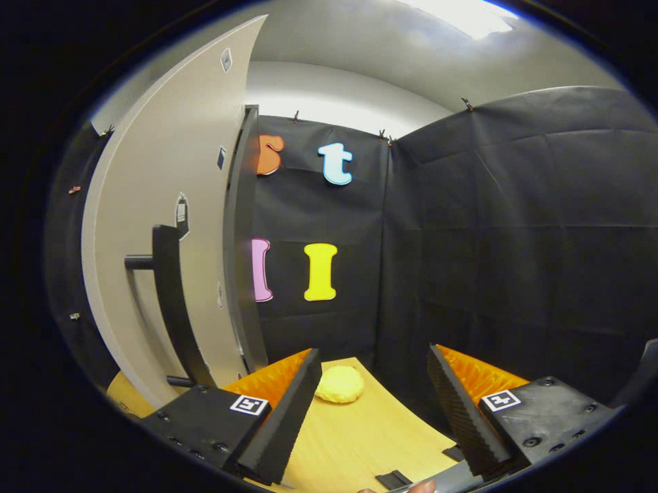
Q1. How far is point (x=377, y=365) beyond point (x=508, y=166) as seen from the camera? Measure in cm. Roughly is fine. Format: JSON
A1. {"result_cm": 59}

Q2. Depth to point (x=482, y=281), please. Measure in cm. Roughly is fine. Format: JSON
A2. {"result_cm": 54}

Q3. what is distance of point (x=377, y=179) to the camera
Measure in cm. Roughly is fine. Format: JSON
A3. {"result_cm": 103}

